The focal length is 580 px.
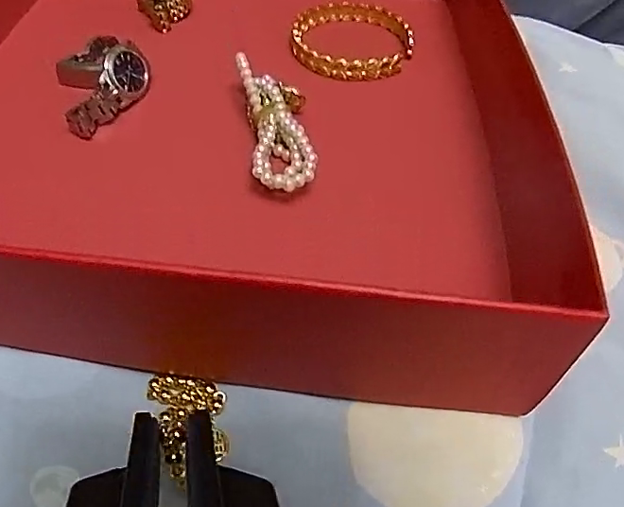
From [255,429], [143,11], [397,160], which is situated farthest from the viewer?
[143,11]

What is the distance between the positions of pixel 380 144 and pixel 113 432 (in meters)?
0.141

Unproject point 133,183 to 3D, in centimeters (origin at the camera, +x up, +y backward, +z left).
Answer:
(2.5, -20.0, 6.3)

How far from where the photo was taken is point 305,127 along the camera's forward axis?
22.3 centimetres

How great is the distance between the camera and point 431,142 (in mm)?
221

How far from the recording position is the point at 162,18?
261 mm

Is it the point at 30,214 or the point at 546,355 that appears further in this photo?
the point at 30,214

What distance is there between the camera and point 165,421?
142 millimetres

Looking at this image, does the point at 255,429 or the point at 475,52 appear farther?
the point at 475,52

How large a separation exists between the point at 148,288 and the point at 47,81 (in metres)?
0.170

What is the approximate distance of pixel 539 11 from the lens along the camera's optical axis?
0.658 m

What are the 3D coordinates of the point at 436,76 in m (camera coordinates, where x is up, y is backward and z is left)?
(0.078, -0.250, -0.058)

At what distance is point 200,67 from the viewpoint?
247 mm

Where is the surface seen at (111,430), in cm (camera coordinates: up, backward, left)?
(-4.7, -14.3, 5.2)

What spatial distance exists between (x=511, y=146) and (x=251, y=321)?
116 mm

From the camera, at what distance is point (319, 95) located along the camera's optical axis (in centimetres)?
23.7

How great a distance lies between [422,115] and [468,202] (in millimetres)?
48

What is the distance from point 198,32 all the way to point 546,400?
22.1 cm

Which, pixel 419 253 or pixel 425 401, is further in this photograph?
pixel 419 253

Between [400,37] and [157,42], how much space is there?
0.117 m

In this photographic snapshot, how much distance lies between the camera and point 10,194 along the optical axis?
0.193 meters

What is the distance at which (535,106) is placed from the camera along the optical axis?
0.553 ft

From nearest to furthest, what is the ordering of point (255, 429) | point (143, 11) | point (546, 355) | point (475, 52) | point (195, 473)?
point (195, 473) < point (546, 355) < point (255, 429) < point (475, 52) < point (143, 11)
